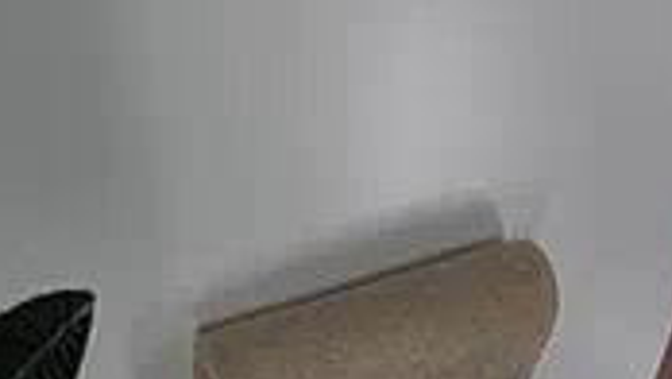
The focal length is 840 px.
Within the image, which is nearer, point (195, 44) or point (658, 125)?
point (195, 44)

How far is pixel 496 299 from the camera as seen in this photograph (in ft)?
1.34

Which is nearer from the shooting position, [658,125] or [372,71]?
[372,71]

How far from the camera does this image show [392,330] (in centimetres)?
38.6

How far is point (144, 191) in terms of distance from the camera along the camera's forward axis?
309 mm

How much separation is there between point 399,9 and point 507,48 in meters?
0.07

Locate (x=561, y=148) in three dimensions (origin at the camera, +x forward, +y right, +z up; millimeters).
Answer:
(421, 116, 21)

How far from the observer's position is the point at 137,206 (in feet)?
1.02

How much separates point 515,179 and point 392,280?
81 mm

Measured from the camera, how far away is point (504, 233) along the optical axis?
0.44 metres

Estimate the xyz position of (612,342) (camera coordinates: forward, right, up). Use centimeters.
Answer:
(57.0, 18.9, -10.3)

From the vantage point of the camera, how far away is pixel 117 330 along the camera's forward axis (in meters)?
0.34

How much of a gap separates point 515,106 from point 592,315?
0.21 m

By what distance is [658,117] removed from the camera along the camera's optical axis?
452mm

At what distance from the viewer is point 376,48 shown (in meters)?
0.32

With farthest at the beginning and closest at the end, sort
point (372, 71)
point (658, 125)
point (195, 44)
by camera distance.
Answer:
point (658, 125) > point (372, 71) > point (195, 44)

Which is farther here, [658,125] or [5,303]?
[658,125]

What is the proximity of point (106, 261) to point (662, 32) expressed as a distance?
28.7 cm

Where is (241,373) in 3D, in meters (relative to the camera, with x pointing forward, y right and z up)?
(0.354, -0.036, -0.072)

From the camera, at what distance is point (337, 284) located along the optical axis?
39.2 centimetres

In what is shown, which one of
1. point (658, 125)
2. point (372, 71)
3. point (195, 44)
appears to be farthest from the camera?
point (658, 125)

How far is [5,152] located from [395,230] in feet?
0.59

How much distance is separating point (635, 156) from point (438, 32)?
18.5 cm
